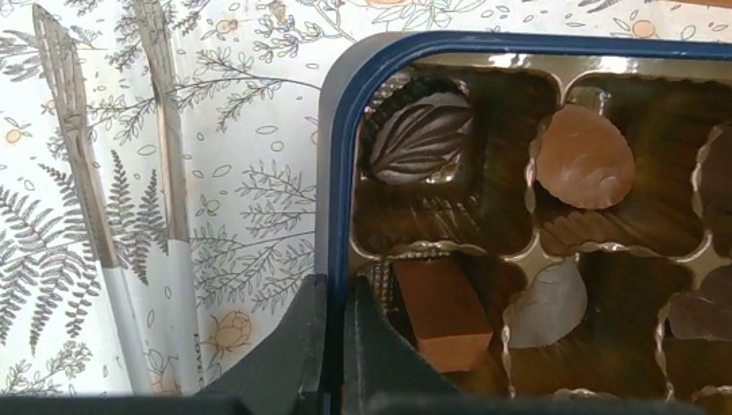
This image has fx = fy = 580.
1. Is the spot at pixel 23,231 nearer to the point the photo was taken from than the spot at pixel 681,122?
no
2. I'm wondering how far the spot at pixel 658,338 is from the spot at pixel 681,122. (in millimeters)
approx. 58 mm
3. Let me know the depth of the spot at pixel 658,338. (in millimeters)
approx. 160 mm
